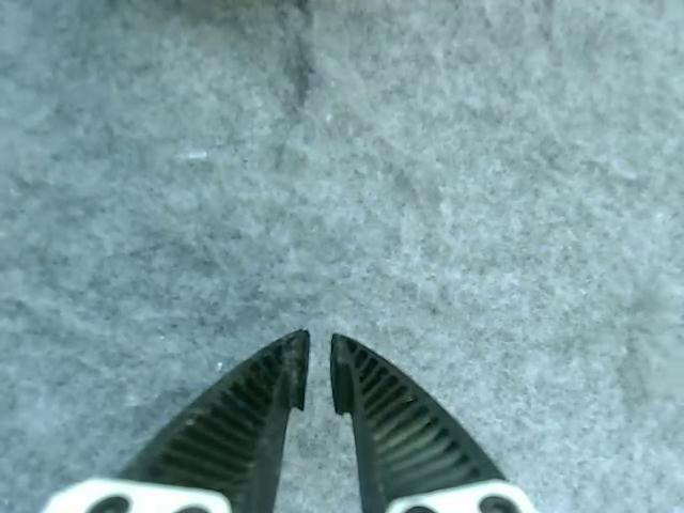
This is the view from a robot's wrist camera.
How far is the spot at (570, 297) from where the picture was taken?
Approx. 14.3 cm
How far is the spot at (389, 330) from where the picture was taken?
Approx. 13.3 cm
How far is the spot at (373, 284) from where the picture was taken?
Approx. 13.3 cm
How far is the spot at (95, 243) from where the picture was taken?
Approx. 12.2 cm
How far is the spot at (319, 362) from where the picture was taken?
Approx. 12.9 cm
